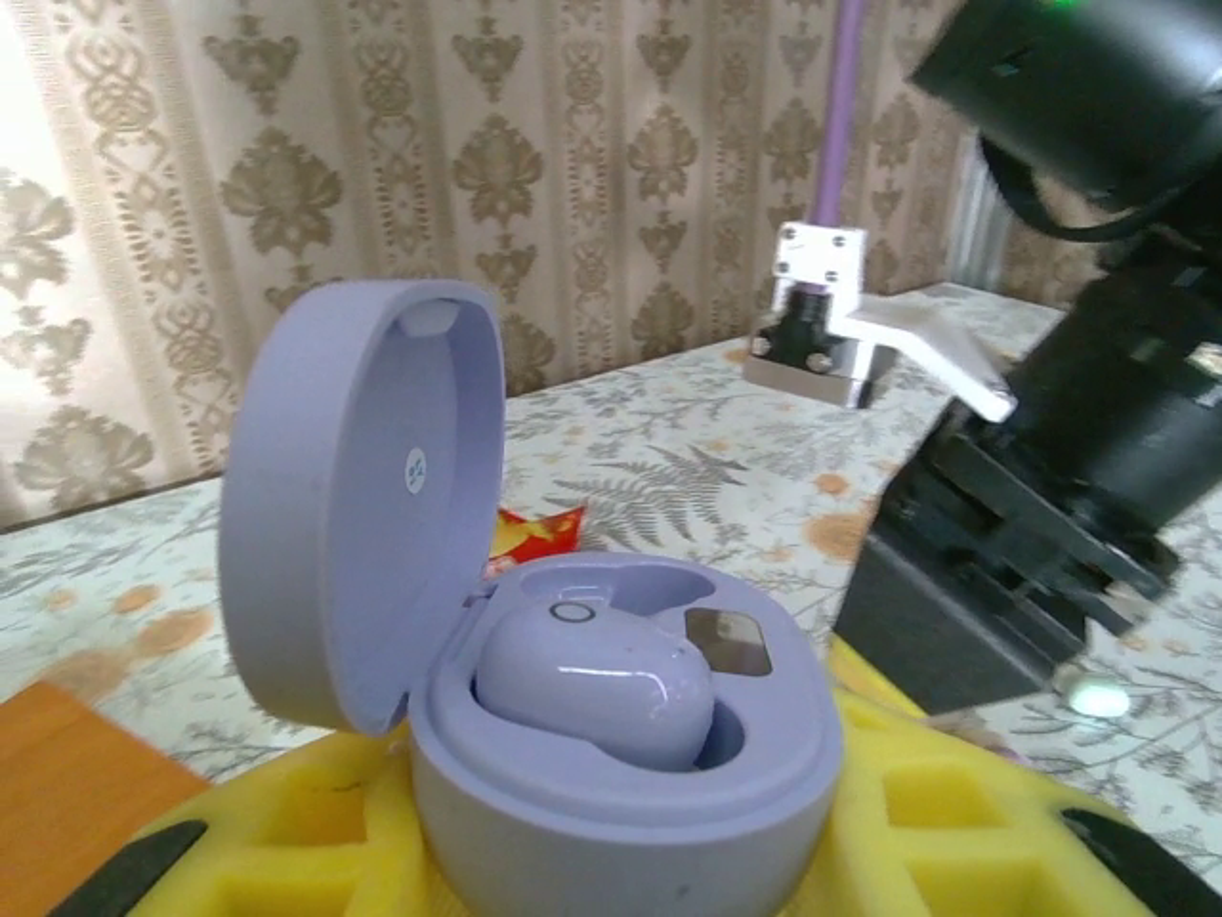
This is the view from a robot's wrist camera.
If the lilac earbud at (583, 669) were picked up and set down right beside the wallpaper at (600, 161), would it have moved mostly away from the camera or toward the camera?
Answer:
away from the camera
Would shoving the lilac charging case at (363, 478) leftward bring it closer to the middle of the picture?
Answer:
no
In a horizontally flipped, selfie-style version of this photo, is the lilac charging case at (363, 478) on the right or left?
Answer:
right
